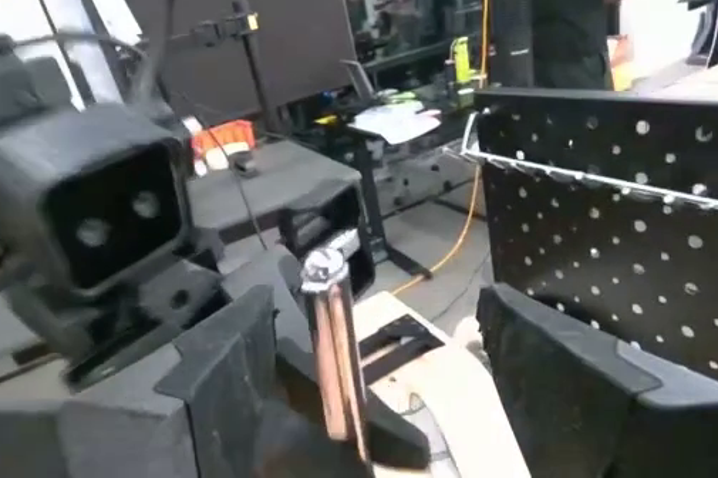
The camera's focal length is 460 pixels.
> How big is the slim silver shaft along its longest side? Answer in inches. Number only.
1.8
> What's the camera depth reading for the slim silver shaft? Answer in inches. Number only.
4.4
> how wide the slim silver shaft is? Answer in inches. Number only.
0.4
